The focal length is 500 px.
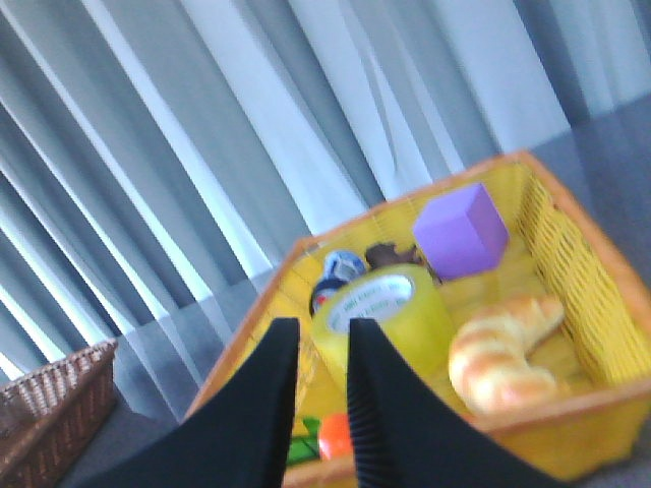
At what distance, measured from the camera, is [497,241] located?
1.582ft

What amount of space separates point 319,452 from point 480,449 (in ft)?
0.883

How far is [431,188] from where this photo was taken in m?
0.577

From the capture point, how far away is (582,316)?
31.8cm

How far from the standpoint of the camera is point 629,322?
0.246 m

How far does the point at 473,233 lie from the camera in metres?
0.457

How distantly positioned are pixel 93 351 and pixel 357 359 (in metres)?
0.659

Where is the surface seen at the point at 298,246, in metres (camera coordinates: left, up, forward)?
(0.029, -0.018, 0.614)

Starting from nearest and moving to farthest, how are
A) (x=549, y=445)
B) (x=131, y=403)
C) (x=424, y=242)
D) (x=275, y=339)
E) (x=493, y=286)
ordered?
(x=275, y=339) < (x=549, y=445) < (x=493, y=286) < (x=424, y=242) < (x=131, y=403)

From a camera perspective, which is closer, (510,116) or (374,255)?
(374,255)

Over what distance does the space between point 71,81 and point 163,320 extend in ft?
1.356

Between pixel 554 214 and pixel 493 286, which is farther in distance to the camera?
pixel 493 286

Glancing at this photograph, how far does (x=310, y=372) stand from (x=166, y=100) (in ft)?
1.614

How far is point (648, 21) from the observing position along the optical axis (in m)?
0.675

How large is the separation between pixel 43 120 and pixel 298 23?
441 mm

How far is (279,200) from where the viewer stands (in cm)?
86.2

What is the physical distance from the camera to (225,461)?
6.2cm

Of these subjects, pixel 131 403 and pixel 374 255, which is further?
pixel 131 403

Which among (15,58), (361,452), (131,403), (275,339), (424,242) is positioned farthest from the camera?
(15,58)

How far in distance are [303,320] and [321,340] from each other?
11.0 centimetres

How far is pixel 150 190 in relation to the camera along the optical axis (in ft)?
2.739

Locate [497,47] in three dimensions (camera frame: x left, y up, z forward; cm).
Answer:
(-24.2, 25.5, 69.7)

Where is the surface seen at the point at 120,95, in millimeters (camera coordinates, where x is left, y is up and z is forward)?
(320, 217, 799)
